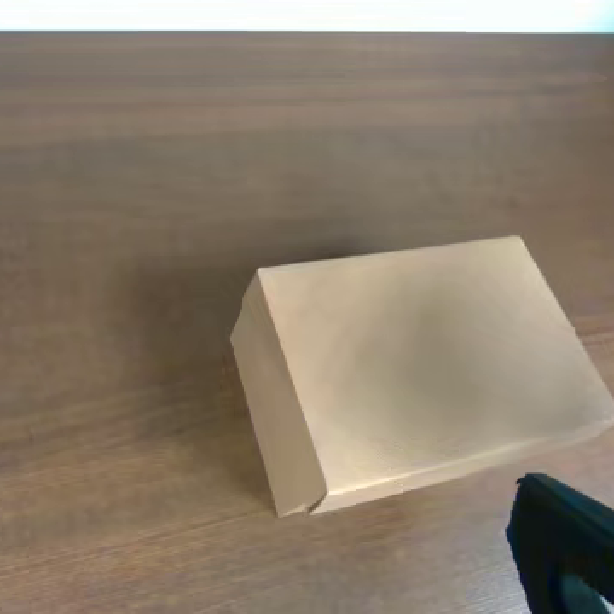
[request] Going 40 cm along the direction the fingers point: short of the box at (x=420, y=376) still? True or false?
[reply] False
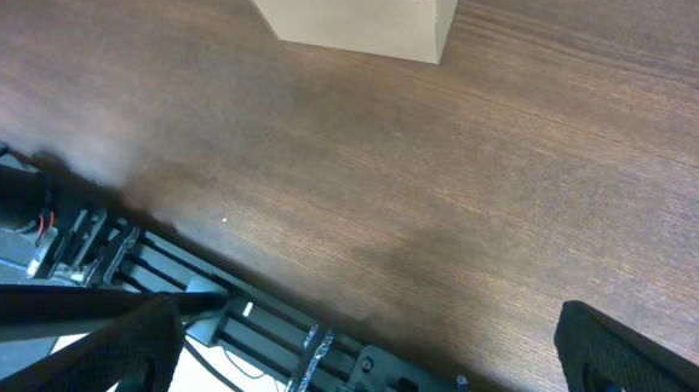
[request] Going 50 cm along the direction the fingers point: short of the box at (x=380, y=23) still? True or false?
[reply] False
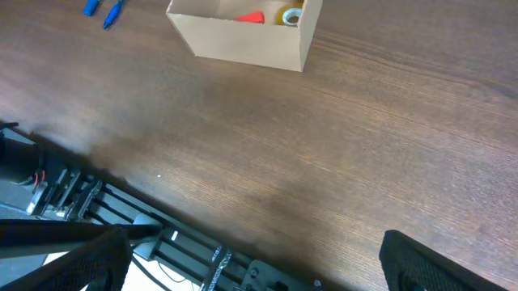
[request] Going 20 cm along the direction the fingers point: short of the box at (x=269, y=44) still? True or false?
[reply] True
